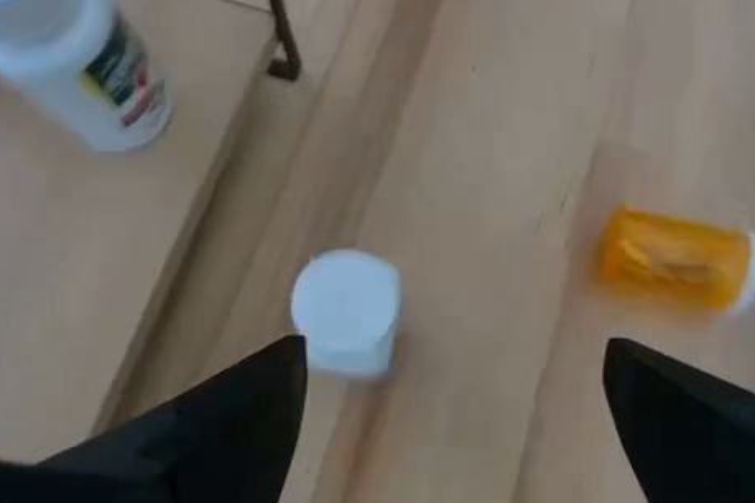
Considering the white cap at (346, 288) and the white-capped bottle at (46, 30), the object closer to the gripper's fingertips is the white cap.
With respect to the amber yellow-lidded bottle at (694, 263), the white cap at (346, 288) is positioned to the left in the frame.
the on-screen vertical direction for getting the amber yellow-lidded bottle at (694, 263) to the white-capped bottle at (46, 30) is up
